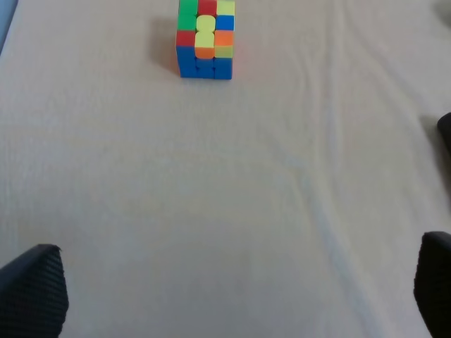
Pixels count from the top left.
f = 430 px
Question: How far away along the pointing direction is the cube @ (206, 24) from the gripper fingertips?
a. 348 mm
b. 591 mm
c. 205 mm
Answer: a.

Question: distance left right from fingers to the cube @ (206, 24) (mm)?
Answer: 20 mm left

